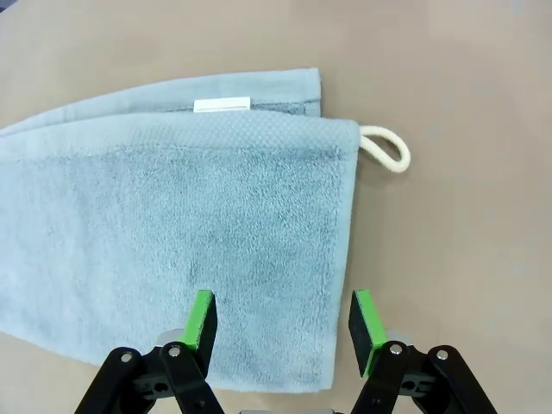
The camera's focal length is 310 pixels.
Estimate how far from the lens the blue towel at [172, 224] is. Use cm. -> 16.8 centimeters
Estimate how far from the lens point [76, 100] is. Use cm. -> 16.7 centimeters
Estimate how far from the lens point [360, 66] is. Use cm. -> 14.8 centimeters
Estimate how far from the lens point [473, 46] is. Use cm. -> 13.6 centimeters
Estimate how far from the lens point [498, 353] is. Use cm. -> 16.5 centimeters
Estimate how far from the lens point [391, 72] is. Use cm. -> 14.6 centimeters
